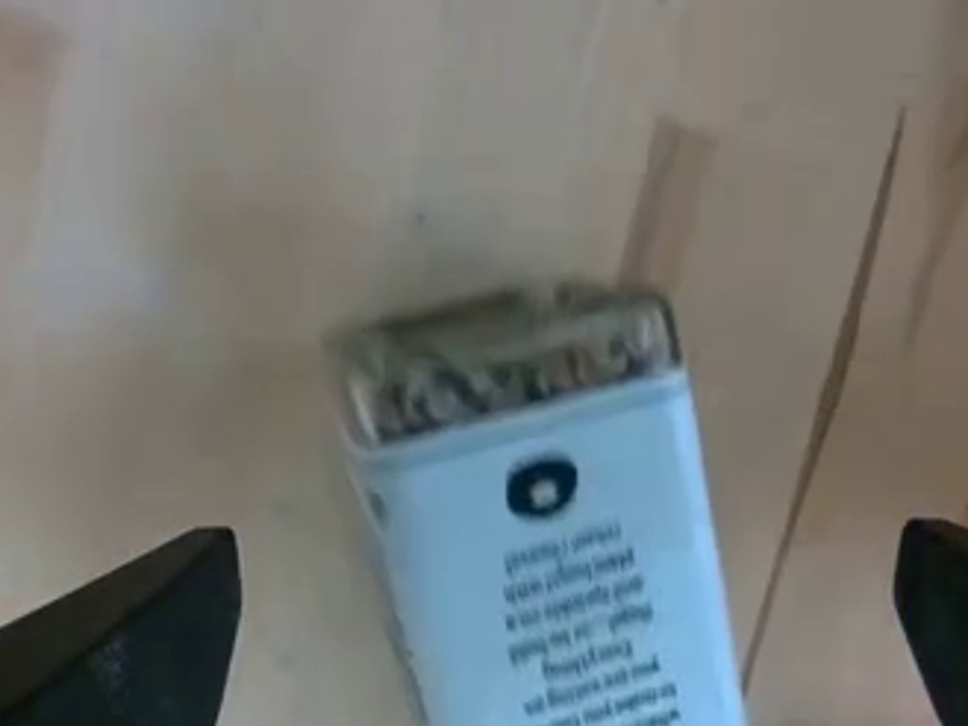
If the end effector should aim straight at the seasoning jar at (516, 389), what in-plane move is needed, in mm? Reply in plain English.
Shift it 9 mm left and 18 mm up.

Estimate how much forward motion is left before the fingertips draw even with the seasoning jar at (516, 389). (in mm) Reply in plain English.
It's 13 mm.

